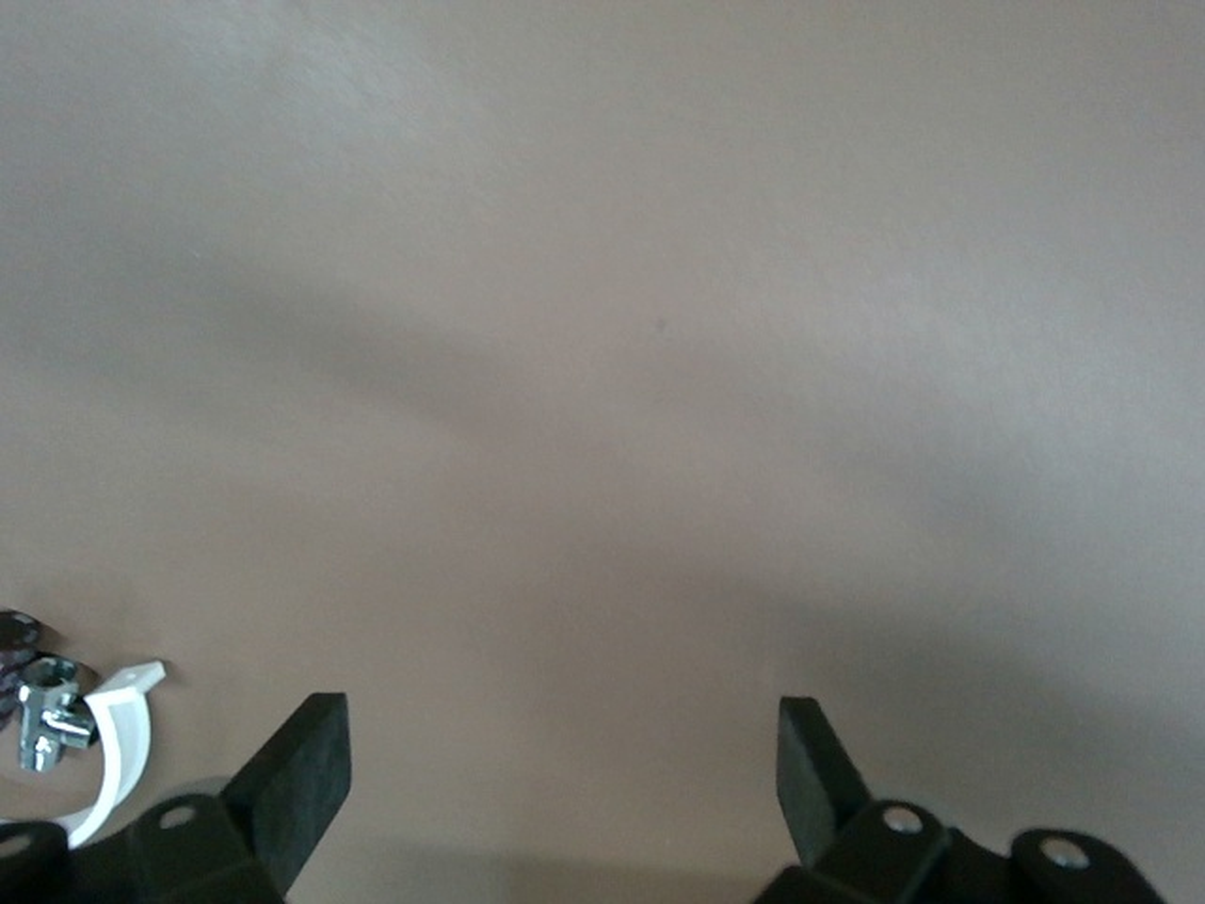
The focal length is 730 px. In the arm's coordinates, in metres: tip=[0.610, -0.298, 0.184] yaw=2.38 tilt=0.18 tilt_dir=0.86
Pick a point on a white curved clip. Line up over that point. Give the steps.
White curved clip: pixel (119, 707)
Where the gripper would land: (582, 487)
Gap right in the picture: about -0.232 m
Gap up in the picture: about -0.104 m
Picture right, in the arm's axes = (cos(yaw), sin(yaw)) = (cos(2.38), sin(2.38)) = (-0.724, 0.690)
Picture up, in the arm's axes = (-sin(yaw), cos(yaw)) = (-0.690, -0.724)
Move = gap right * picture right + gap up * picture up = -0.232 * (-0.724, 0.690) + (-0.104) * (-0.690, -0.724) = (0.240, -0.085) m
Target = tip + move = (0.610, -0.298) + (0.240, -0.085) = (0.850, -0.383) m
Length of the move = sqrt(0.240^2 + (-0.085)^2) = 0.255 m
Lined up already (within 0.02 m)? 0.255 >= 0.02, so no
